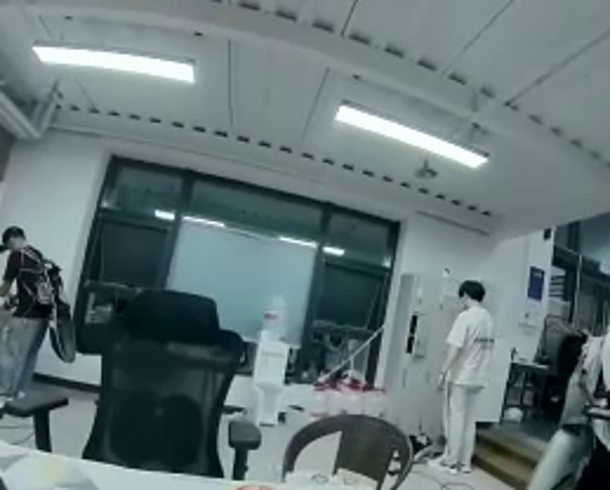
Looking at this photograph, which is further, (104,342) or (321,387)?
(321,387)

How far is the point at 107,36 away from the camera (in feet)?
8.48

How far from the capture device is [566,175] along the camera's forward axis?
2.98 meters

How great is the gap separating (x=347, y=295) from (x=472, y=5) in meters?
3.28

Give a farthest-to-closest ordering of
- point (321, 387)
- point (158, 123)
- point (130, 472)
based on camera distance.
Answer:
point (158, 123) → point (321, 387) → point (130, 472)

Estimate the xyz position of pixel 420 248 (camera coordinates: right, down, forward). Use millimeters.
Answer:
(1431, 14, 4318)

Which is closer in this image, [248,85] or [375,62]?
[375,62]

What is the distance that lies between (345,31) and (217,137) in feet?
7.00

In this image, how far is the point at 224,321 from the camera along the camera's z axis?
3983 mm

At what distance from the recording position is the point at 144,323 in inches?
48.33

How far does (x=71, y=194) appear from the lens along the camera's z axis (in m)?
3.67

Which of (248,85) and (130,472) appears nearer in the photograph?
(130,472)

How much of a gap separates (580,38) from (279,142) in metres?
2.93

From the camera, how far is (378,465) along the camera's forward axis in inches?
51.37

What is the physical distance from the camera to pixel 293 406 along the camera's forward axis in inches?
137.15

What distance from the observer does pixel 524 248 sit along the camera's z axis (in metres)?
4.66

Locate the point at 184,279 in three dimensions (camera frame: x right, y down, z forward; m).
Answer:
(-1.364, 0.357, 4.018)

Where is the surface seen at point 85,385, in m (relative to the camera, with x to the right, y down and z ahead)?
(-2.331, 1.342, 3.302)

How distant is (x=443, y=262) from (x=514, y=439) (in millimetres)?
2332

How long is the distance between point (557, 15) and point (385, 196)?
9.118 feet

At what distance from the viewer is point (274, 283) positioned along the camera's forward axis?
4.20 meters

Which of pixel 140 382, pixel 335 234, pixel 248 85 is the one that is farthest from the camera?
pixel 335 234

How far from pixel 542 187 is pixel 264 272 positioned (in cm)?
326.5
